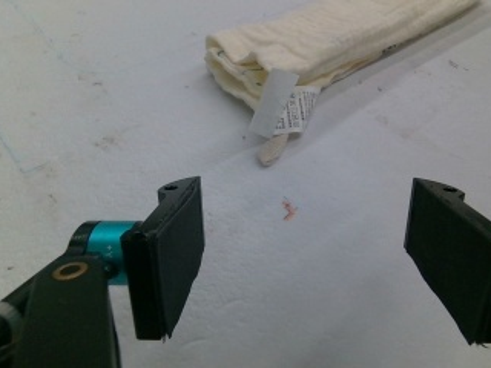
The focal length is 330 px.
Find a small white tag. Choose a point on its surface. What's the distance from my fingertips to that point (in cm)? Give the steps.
Where the fingertips would meet: pixel (301, 206), depth ≈ 11.4 cm
Small white tag: pixel (281, 80), depth ≈ 14.1 cm
Forward = object depth - fingertip depth = 14.1 - 11.4 = 2.7 cm
Right of the fingertips ≈ -0.6 cm
Down from the fingertips ≈ -5.1 cm
Straight-line distance = √(forward² + right² + down²) = √(2.7² + (-0.6)² + (-5.1)²) = 5.8 cm
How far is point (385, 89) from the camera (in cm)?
23.0
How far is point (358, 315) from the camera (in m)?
0.137
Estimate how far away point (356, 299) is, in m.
0.141
